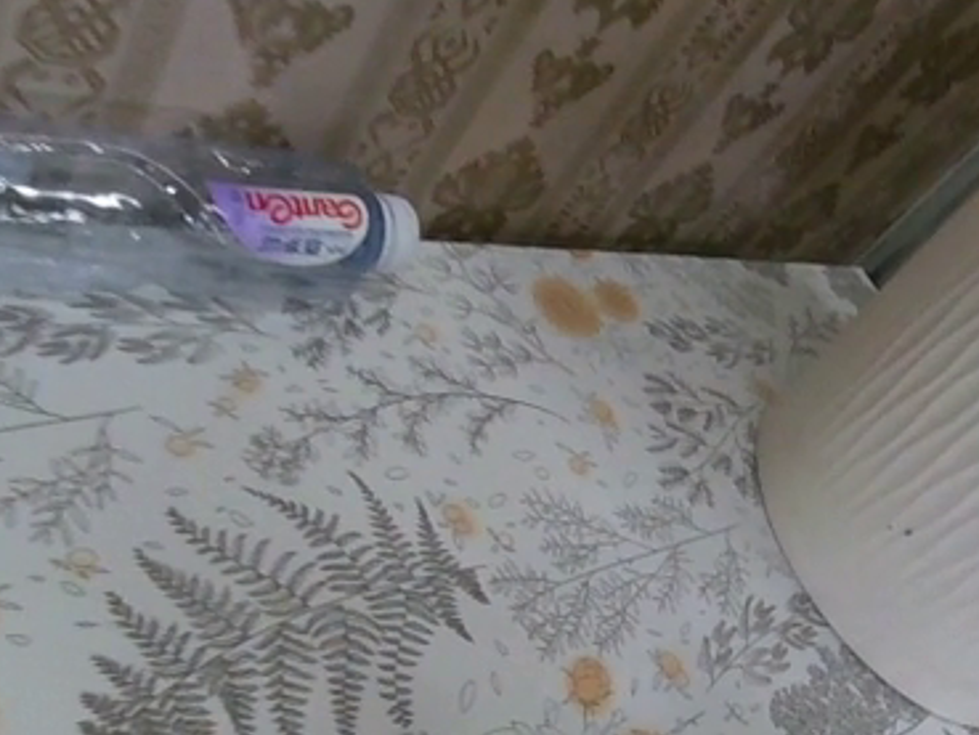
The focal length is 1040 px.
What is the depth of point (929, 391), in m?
0.448
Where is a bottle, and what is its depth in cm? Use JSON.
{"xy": [11, 205], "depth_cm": 32.1}
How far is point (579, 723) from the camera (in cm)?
38.5
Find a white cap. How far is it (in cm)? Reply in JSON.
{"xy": [401, 245], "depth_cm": 42.6}
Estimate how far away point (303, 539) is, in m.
0.362
